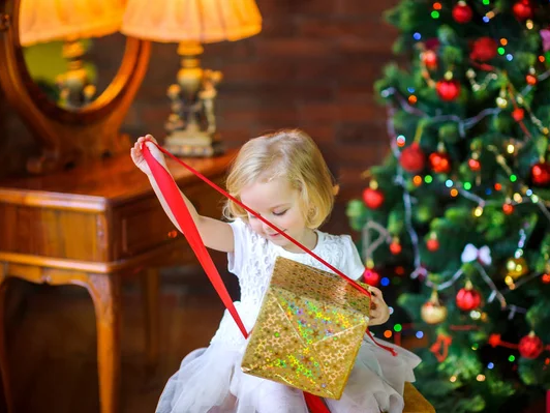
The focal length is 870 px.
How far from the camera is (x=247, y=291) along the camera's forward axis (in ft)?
5.44

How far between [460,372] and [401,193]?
55cm

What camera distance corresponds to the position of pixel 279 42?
335cm

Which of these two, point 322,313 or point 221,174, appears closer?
point 322,313

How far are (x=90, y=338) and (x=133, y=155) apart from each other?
1725 millimetres

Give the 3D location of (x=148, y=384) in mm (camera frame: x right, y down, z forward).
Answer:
(-397, 558, 2724)

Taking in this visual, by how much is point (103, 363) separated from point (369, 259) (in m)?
0.86

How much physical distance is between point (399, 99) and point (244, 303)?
112 cm

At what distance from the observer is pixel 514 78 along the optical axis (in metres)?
2.40

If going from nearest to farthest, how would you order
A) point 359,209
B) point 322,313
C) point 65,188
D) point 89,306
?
point 322,313 → point 65,188 → point 359,209 → point 89,306

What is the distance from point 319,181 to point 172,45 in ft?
6.46

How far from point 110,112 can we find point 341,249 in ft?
3.86

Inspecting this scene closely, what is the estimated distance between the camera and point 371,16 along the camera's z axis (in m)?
3.29

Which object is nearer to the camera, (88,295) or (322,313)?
(322,313)

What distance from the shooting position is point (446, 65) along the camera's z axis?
2.43 metres

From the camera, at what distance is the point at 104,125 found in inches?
101

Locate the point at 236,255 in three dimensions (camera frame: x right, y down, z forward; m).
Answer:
(-0.07, 0.09, 1.65)

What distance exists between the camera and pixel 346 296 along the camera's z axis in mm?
1416

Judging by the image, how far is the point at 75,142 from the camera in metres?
2.45

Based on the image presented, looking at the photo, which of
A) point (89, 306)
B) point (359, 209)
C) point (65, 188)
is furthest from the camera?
point (89, 306)

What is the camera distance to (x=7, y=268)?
2.20 metres

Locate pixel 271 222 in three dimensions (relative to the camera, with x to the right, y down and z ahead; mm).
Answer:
(-6, 27, 1536)

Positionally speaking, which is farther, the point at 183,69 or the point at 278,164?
the point at 183,69
